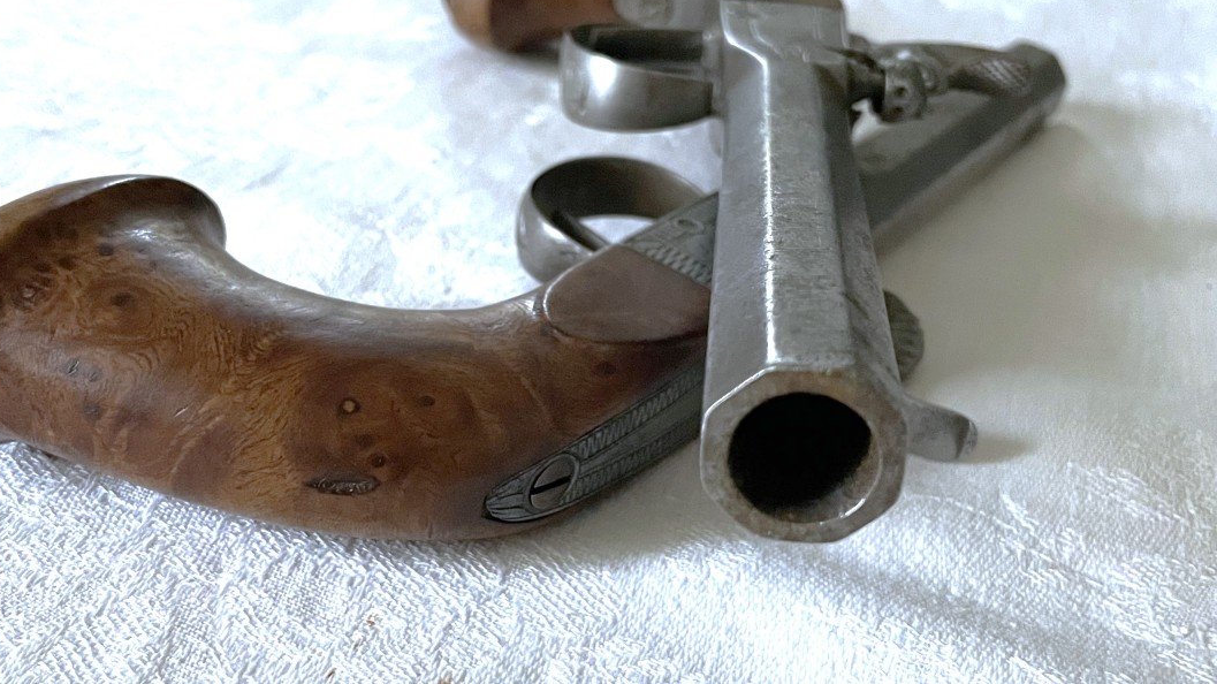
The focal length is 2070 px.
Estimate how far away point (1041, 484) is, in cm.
24.9
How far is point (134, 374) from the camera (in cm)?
22.1
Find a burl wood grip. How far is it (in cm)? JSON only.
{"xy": [266, 363], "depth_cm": 22.3}
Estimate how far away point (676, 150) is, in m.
0.331
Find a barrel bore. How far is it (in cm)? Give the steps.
Location: (801, 457)
Opposite edges: (728, 449), (876, 476)
Span in pixels = √((876 − 728)² + (476 − 449)²) = 150 px
Actual span ≈ 1.5 cm
Distance = focal length × actual span ÷ span in pixels = 2070 × 1.5 ÷ 150 = 20.7 cm
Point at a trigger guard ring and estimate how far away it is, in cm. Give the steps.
Location: (588, 199)
Opposite edges: (517, 238), (672, 171)
Span in pixels = √((672 − 517)² + (238 − 171)²) = 169 px
Actual span ≈ 2.4 cm
Distance = focal length × actual span ÷ span in pixels = 2070 × 2.4 ÷ 169 = 29.4 cm
